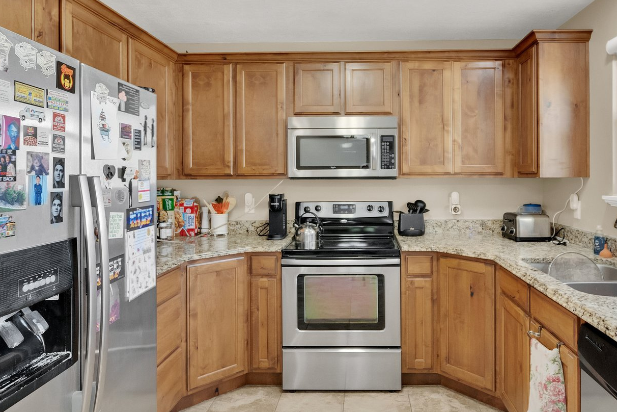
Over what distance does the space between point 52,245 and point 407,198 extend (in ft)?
8.57

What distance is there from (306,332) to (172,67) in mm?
2144

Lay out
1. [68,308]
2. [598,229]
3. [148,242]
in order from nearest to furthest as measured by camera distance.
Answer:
[68,308] → [148,242] → [598,229]

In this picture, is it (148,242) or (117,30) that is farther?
(117,30)

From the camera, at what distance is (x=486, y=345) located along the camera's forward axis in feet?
8.28

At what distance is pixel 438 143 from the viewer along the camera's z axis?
310 cm

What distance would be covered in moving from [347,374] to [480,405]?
2.77 ft

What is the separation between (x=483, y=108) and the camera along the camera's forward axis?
3035mm

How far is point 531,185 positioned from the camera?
3289 millimetres

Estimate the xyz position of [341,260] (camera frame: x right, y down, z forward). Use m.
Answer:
(0.23, 0.35, 2.76)

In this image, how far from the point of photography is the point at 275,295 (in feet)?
9.50

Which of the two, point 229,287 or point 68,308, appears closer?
point 68,308

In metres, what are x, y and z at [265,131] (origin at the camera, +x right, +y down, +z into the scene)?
(-0.30, -0.57, 3.26)

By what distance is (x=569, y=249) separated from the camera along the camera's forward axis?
2480 millimetres

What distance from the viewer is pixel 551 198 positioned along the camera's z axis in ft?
10.2

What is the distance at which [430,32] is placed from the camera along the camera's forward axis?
3.03 metres

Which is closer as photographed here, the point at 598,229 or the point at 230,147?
the point at 598,229

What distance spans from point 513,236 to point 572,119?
0.87 meters

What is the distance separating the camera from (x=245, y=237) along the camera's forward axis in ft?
11.0

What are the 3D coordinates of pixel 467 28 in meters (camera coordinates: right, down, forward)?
(1.15, -1.27, 2.91)

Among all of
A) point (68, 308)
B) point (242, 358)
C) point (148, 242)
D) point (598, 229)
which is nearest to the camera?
point (68, 308)

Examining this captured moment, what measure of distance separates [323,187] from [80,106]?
7.35 feet

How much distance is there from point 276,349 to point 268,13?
2.21m
